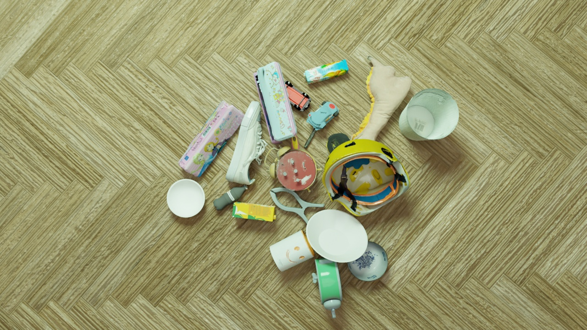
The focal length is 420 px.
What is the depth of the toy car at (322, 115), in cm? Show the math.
Edge pixels: (310, 125), (334, 104)
Physical size across the line of sight ≈ 9.1 cm
Size in the image = √((334 − 310)² + (125 − 104)²) = 32 px
Distance from the camera = focal length × physical size ÷ size in the image = 420 × 9.1 ÷ 32 = 119.4 cm
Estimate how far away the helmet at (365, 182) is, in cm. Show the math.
Edge pixels: (328, 195), (394, 154)
Physical size across the line of sight ≈ 21.1 cm
Size in the image = √((394 − 328)² + (195 − 154)²) = 78 px
Distance from the camera = focal length × physical size ÷ size in the image = 420 × 21.1 ÷ 78 = 113.6 cm
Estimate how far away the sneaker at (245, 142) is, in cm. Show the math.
Edge pixels: (258, 102), (235, 182)
Physical size across the line of sight ≈ 24.1 cm
Size in the image = √((258 − 235)² + (182 − 102)²) = 83 px
Distance from the camera = focal length × physical size ÷ size in the image = 420 × 24.1 ÷ 83 = 122.0 cm
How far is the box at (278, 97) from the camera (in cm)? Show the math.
Edge pixels: (265, 66), (286, 140)
Physical size across the line of sight ≈ 21.7 cm
Size in the image = √((286 − 265)² + (140 − 66)²) = 77 px
Distance from the camera = focal length × physical size ÷ size in the image = 420 × 21.7 ÷ 77 = 118.4 cm
